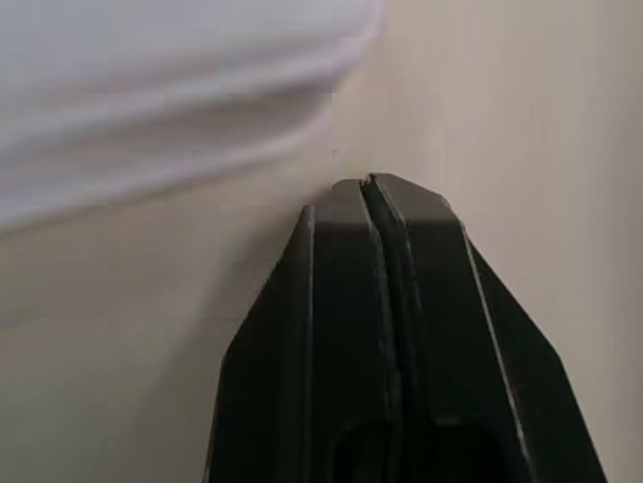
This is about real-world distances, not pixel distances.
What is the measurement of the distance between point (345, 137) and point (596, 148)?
0.043m

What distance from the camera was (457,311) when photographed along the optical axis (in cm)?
6.5

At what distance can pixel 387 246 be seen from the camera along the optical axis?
0.072 m

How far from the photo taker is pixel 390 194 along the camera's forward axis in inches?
3.11

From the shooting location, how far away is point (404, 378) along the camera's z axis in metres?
0.061

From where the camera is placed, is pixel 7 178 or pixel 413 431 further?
pixel 7 178

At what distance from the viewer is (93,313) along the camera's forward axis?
0.281ft

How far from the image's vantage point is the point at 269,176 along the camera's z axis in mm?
91

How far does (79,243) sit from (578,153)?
0.075m

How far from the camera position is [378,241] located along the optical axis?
73 millimetres

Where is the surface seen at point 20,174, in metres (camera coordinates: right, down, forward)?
(-0.036, -0.008, 0.082)

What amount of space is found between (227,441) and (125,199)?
39 mm

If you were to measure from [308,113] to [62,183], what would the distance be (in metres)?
0.032

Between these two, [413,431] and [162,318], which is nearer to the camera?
[413,431]

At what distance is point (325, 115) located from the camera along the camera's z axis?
0.307ft

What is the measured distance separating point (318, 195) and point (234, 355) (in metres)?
0.033

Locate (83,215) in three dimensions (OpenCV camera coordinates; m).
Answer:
(-0.029, -0.003, 0.085)

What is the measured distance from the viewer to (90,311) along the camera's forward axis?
8.6 cm

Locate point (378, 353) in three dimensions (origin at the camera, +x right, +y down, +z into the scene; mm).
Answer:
(5, 10, 62)
